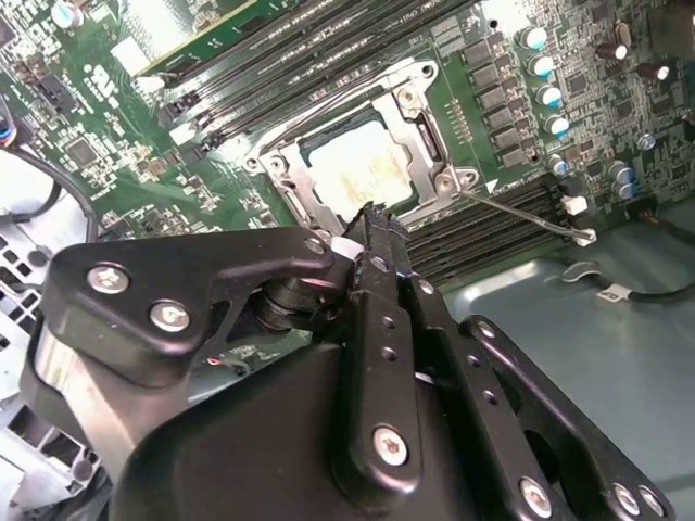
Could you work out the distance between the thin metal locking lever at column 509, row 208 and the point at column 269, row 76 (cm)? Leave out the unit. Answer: 13.5
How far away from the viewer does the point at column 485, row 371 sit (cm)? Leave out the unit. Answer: 9.1
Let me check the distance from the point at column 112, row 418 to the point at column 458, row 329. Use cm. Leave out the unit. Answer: 8.6
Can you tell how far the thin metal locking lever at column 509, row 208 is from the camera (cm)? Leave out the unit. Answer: 22.3
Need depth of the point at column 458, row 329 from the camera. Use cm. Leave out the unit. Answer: 11.9
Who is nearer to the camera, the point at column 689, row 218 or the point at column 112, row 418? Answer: point at column 112, row 418
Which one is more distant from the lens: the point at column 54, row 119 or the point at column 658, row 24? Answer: point at column 54, row 119
